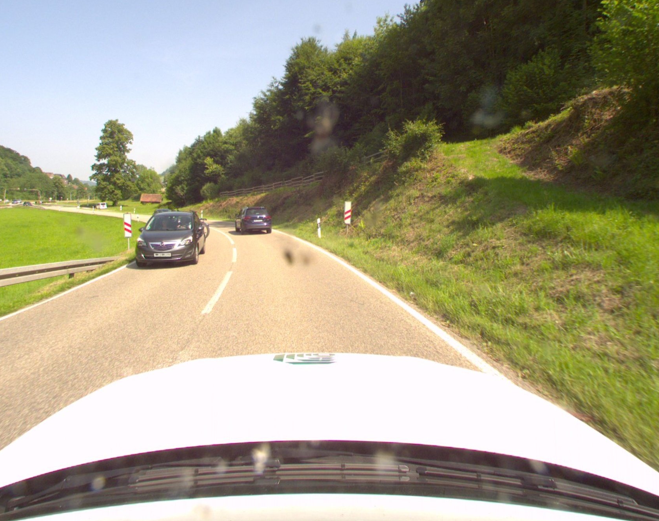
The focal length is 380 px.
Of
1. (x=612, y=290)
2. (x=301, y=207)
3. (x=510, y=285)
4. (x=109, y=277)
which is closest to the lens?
(x=612, y=290)

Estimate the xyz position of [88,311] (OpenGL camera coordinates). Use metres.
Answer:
(-3.93, -0.82, -6.01)

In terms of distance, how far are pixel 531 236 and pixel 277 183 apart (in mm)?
38621

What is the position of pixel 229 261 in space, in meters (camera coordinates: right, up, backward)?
(-3.15, -0.02, -11.65)

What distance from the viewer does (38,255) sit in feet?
80.8

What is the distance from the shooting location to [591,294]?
4678mm

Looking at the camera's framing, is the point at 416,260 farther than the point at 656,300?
Yes

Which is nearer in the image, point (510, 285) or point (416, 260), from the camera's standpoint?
point (510, 285)

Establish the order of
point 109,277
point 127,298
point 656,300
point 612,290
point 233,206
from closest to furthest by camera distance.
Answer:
point 656,300
point 612,290
point 127,298
point 109,277
point 233,206

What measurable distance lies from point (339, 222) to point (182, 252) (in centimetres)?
1029

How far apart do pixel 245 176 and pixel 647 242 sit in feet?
212

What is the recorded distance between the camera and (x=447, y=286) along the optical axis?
6.41 m

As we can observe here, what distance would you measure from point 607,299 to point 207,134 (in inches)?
2930

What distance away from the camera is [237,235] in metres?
21.8

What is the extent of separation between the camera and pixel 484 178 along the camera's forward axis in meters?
11.0

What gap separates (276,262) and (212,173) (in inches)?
2446

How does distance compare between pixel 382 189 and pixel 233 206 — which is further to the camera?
pixel 233 206

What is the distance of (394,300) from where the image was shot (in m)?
6.74

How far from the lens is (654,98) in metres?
8.30

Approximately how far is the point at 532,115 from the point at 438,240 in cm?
1464

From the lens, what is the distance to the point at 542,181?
10.3m

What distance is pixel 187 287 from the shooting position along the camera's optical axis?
7.88 metres

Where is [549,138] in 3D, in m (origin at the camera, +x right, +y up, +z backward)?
(7.25, 4.06, -12.90)
